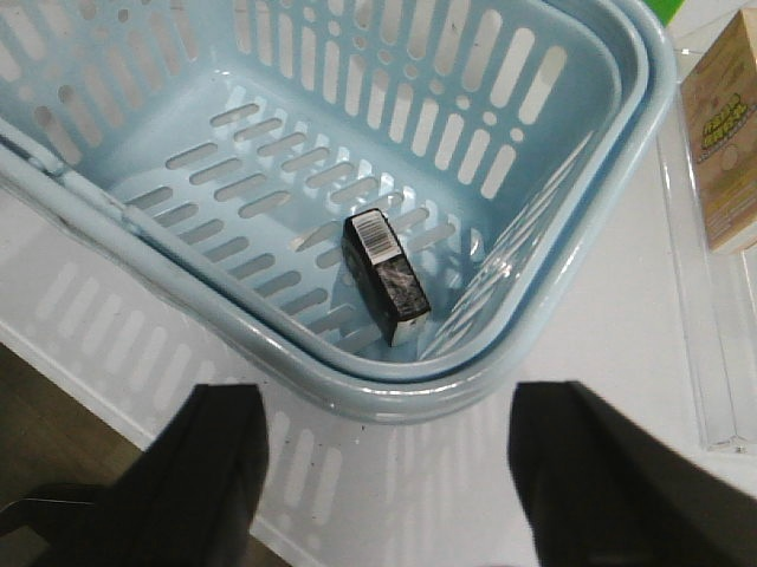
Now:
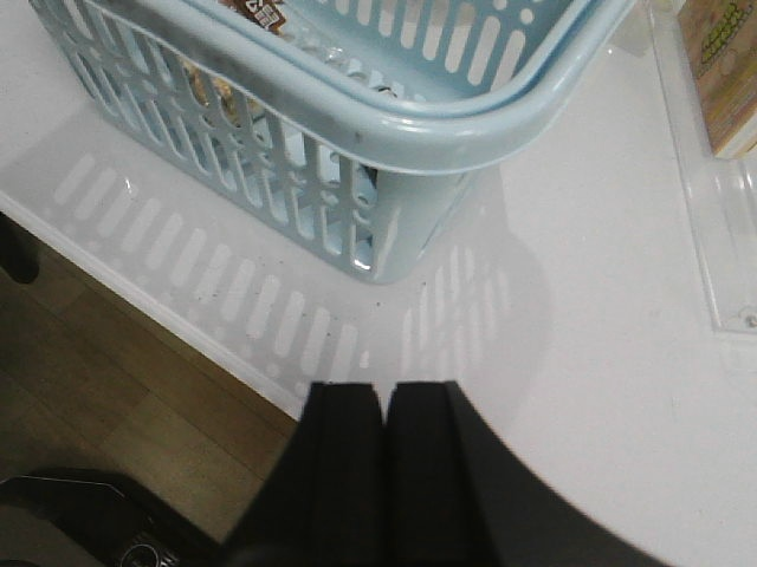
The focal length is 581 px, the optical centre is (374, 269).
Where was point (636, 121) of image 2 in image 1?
[632, 210]
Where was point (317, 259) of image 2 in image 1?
hidden
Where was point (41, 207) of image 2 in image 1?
[24, 324]
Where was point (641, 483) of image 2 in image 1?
out of view
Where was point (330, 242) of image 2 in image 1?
hidden
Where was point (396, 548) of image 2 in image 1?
on the gripper
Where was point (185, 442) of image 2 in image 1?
hidden
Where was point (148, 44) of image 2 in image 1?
hidden
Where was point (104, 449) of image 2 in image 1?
[107, 463]
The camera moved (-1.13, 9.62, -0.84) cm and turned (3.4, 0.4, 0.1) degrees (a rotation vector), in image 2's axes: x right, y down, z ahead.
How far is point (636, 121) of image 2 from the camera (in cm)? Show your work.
Match in image 1: (632, 210)
Lens distortion: small
Corrected for the turn = (632, 210) rotated by (-3.4, -0.4, -0.1) degrees = (626, 244)
Parallax in y = 244 - 121 = 123 px
Pixels from centre = 244 - 269 = -25 px
Depth = (focal length * move down - pixels from centre * move ahead) / parallax = (581 * 9.62 - (-25) * (-0.84)) / 123 = (5589.22 - 21) / 123 = 5568.22 / 123 = 45.3 cm
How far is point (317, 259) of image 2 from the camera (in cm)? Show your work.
Match in image 1: hidden, so can't triangulate
Depth by eye ≈ 37.2 cm
